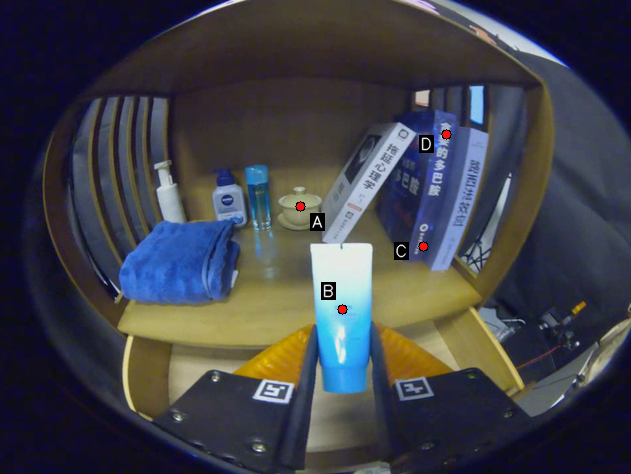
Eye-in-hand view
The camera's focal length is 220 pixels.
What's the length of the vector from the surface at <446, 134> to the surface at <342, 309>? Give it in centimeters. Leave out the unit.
27.3
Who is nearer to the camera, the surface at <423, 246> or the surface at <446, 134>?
surface at <446, 134>
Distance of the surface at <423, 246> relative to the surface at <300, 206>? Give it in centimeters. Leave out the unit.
22.4
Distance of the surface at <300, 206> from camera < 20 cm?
No.
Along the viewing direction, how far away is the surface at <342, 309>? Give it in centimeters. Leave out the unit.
12.7
